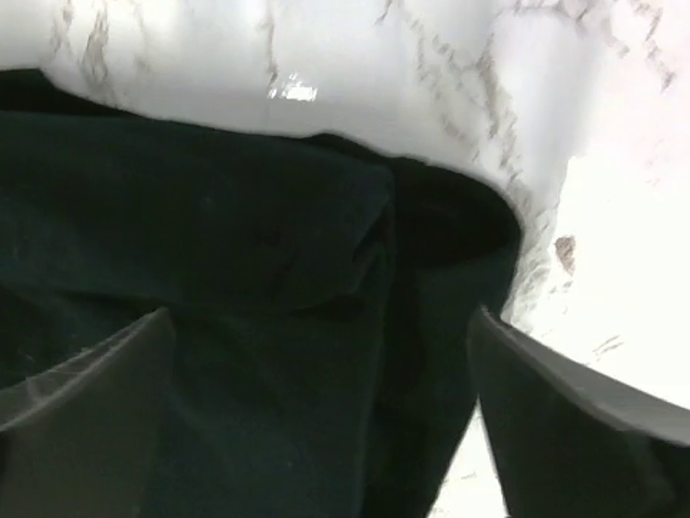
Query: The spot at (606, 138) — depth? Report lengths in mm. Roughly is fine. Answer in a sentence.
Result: The spot at (606, 138) sits 182mm from the camera.
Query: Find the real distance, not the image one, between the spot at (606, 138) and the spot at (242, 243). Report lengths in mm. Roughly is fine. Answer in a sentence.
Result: The estimated distance from the spot at (242, 243) to the spot at (606, 138) is 121mm.
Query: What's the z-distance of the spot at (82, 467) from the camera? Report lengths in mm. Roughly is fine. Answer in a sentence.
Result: The z-distance from the camera to the spot at (82, 467) is 94mm.
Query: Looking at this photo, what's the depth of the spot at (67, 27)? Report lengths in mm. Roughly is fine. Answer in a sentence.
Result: The spot at (67, 27) is at a depth of 210mm.
